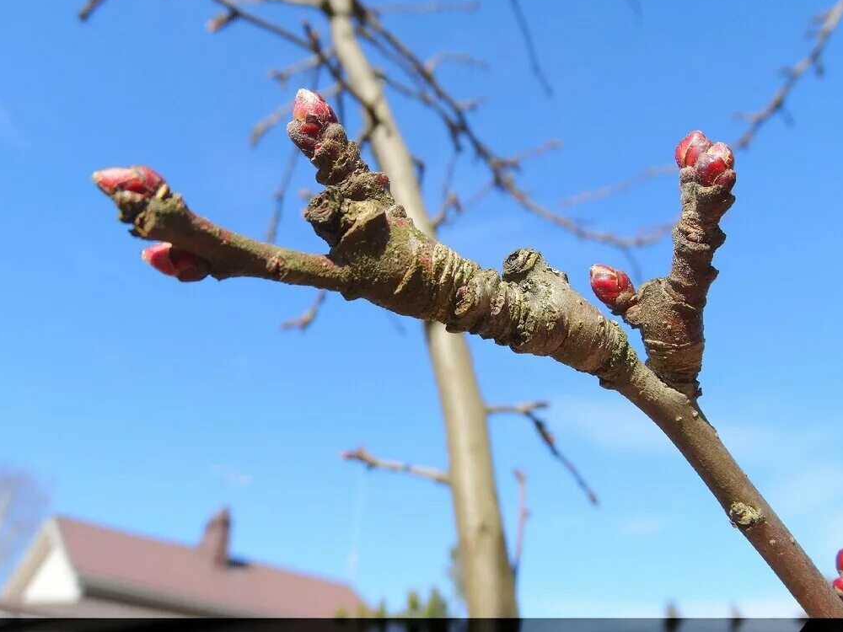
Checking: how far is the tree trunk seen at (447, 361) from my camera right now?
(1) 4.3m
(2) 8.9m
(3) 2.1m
(3)
